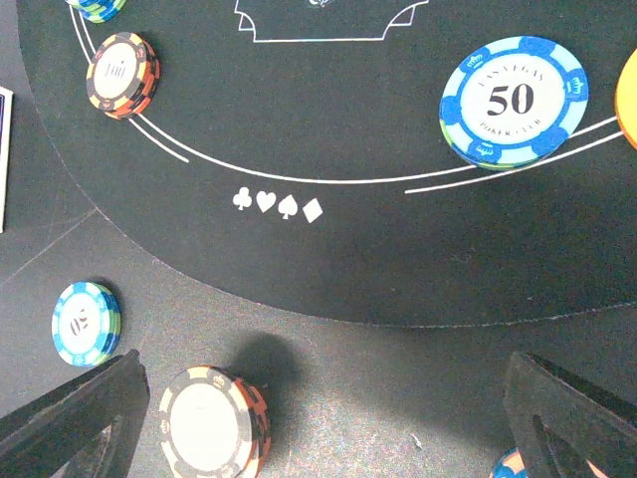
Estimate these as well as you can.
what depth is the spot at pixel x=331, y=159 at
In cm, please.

Somewhere near 14.8 cm.

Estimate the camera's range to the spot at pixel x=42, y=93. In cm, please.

Roughly 22.5 cm from the viewpoint.

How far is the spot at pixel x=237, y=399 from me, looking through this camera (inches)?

The camera is 5.1 in from the spot at pixel x=237, y=399.

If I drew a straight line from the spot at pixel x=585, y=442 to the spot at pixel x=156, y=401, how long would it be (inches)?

Estimated: 6.3 in.

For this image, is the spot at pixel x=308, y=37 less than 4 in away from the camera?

No.

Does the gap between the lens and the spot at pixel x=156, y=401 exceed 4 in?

Yes.

